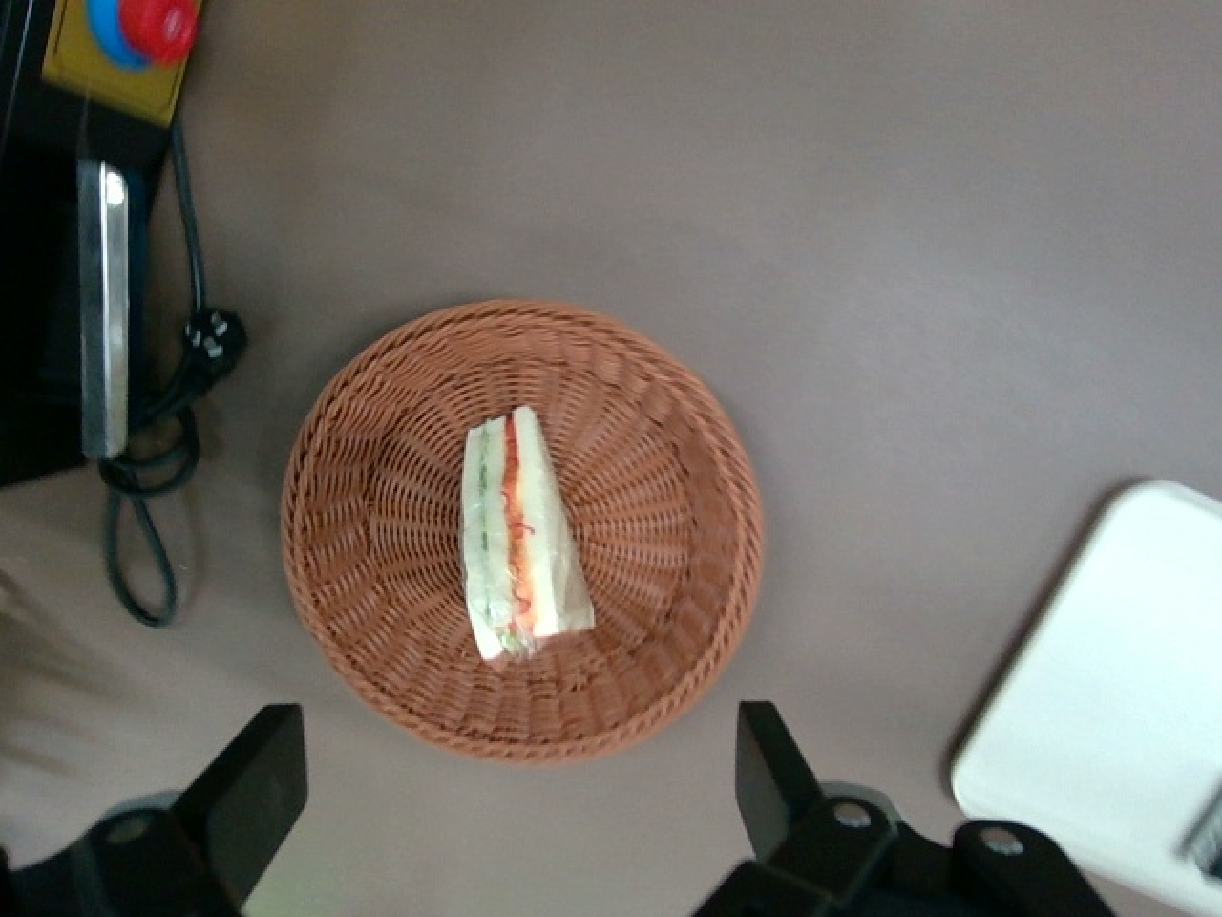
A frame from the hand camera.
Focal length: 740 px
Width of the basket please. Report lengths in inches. 11 in
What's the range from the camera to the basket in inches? 18 in
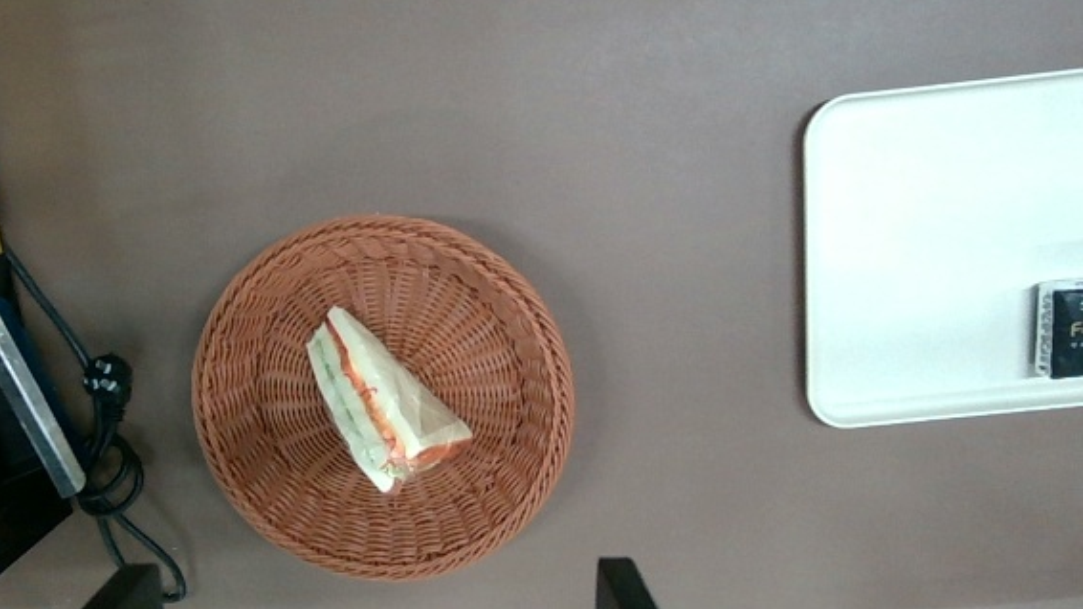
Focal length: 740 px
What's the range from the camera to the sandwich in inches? 21 in
